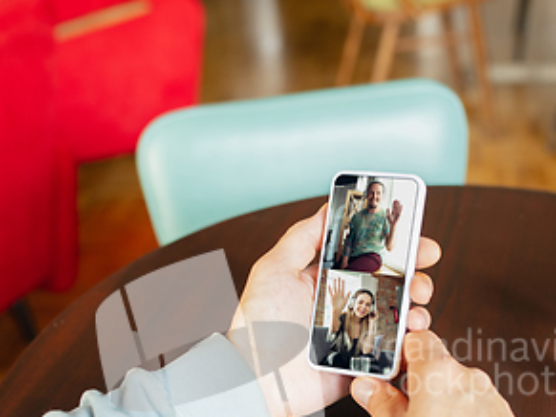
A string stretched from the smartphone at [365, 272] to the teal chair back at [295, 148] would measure 32.6 cm.
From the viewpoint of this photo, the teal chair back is 98.2 cm away.
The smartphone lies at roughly 70.1 cm from the camera.
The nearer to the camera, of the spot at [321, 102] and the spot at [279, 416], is the spot at [279, 416].
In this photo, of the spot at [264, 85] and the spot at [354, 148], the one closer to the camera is the spot at [354, 148].
